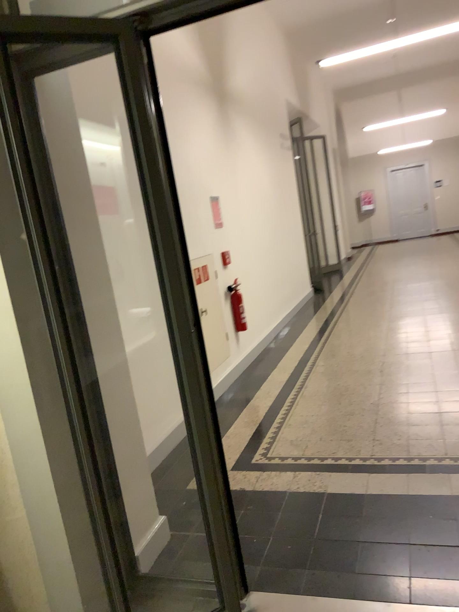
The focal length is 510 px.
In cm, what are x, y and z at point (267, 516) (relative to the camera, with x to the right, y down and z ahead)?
(19, 106, 249)

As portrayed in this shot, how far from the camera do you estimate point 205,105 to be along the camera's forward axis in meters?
4.90

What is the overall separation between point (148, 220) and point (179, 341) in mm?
416

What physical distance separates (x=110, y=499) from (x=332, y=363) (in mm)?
3451

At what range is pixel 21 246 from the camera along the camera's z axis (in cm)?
171

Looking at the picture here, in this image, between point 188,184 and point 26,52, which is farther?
point 188,184

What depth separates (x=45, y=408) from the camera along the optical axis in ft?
5.96

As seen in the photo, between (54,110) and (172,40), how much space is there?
3.43 m

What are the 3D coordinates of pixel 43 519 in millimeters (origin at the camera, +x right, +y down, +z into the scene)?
(-679, 805, 1865)

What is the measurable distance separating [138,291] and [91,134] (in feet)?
1.69

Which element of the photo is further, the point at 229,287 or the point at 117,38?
the point at 229,287

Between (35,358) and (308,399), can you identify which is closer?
(35,358)

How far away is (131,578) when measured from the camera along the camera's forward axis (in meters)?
1.73

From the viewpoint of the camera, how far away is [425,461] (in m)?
2.77

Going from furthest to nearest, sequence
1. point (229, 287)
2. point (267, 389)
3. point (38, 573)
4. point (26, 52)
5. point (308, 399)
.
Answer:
point (229, 287) > point (267, 389) > point (308, 399) > point (38, 573) > point (26, 52)

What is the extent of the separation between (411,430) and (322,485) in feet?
2.65

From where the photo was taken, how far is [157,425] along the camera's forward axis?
11.0 feet

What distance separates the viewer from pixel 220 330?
4707mm

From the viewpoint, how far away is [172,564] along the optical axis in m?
2.02

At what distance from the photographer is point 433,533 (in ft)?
7.13

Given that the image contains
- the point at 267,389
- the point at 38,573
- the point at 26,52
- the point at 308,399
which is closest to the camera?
the point at 26,52

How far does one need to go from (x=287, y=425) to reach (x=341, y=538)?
1323 mm

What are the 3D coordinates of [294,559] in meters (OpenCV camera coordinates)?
(0.28, 1.10, 2.14)
